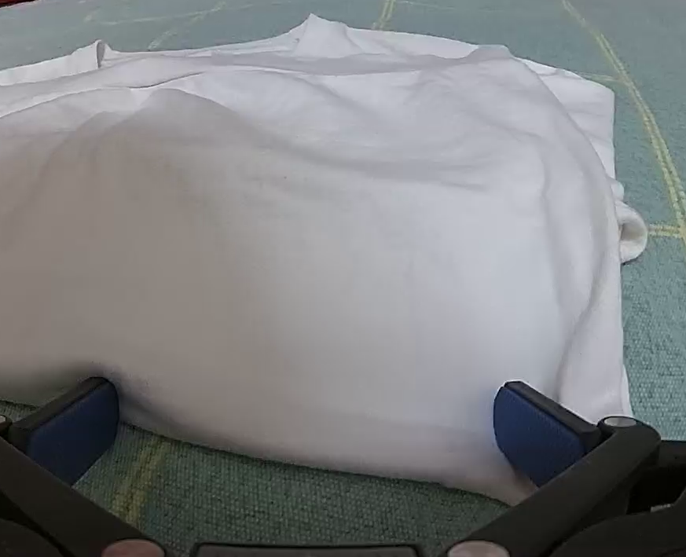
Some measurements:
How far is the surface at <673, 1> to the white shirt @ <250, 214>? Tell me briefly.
51.9cm
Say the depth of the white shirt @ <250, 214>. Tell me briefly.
Depth: 17.5cm.
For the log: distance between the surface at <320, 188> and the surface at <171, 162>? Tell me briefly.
About 5.8cm apart.
